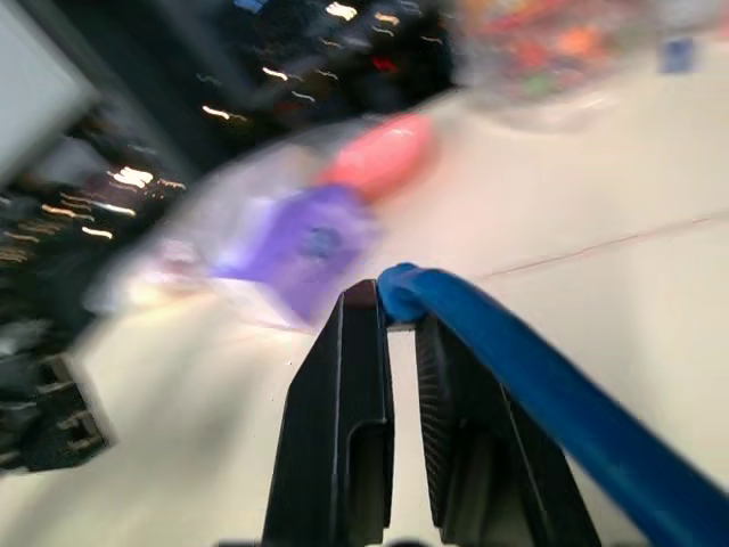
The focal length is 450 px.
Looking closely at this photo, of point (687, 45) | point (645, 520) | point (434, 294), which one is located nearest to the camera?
point (645, 520)

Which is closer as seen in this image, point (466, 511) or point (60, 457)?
point (466, 511)

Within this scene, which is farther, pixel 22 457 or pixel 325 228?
pixel 325 228

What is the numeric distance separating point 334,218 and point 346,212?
0.046ft

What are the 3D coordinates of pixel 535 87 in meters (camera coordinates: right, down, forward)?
(0.157, -0.166, 0.398)

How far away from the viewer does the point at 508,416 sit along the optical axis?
0.062m

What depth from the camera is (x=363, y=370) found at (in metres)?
0.068

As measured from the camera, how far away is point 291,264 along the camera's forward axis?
36.2 centimetres

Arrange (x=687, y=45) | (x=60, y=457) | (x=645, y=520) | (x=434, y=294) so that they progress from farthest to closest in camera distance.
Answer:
(x=687, y=45) > (x=60, y=457) > (x=434, y=294) > (x=645, y=520)

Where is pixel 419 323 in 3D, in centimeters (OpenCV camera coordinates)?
(1.1, 0.9, 8.1)

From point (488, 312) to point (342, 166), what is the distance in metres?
0.438

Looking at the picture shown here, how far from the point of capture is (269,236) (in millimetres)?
357

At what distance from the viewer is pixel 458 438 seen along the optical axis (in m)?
0.062

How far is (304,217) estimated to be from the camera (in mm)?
373

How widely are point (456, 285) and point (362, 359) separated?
18 mm

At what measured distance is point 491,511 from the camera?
0.062m

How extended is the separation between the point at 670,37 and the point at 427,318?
427mm

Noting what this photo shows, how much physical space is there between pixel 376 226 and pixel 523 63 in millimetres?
193

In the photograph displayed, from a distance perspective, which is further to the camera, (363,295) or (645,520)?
(363,295)

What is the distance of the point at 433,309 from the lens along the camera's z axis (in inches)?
2.67

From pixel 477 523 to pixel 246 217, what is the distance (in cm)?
35.4

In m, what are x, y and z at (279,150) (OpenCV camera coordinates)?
(-0.080, -0.124, 0.455)

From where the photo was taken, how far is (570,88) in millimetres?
383
